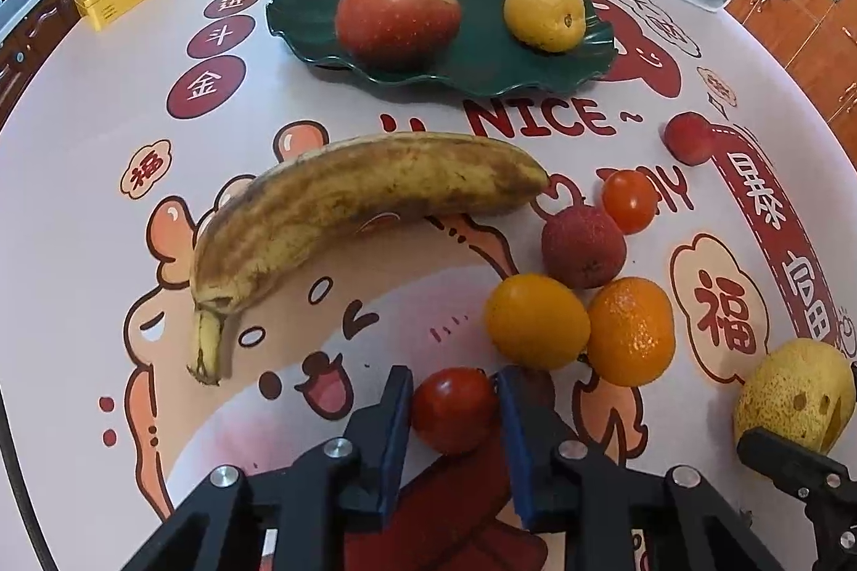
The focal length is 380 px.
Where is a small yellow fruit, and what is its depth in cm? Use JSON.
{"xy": [542, 12], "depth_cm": 18.0}
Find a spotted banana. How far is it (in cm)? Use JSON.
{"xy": [351, 203], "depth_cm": 12.3}
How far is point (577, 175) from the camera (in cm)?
18.0
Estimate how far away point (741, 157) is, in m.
0.225
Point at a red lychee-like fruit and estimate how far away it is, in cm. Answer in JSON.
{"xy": [583, 246], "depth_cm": 13.1}
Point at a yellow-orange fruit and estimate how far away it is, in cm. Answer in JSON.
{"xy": [537, 320], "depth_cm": 11.6}
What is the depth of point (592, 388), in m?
0.138
